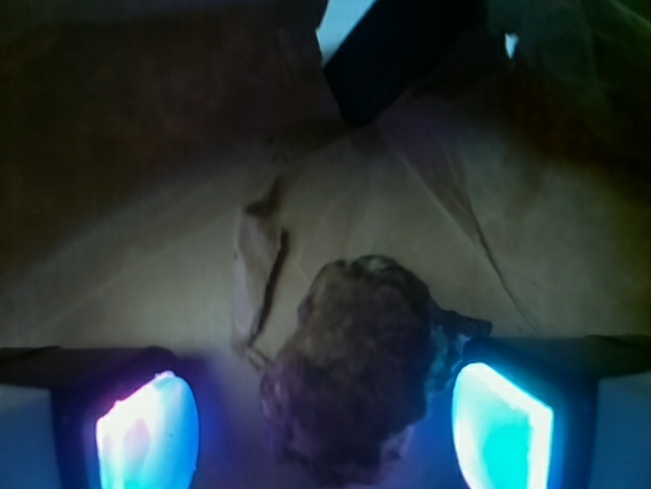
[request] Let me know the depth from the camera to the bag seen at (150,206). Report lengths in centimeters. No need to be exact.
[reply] 7 cm
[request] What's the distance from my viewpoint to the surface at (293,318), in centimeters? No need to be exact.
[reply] 7 cm
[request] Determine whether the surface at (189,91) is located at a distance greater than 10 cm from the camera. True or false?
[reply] False
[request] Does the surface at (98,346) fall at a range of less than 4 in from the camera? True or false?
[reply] True
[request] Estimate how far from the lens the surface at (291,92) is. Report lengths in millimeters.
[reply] 79 mm
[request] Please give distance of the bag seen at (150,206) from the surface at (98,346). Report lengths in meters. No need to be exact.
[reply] 0.03 m
